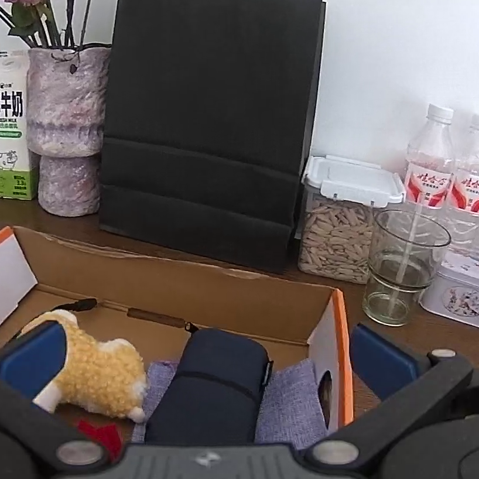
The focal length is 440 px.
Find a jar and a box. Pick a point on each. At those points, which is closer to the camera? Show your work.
Jar: at (346, 191), depth: about 46.2 cm
Box: at (14, 167), depth: about 62.7 cm
Comparison: 46.2 < 62.7
Answer: jar
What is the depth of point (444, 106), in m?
0.494
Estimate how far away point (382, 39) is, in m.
0.491
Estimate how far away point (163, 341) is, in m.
0.394
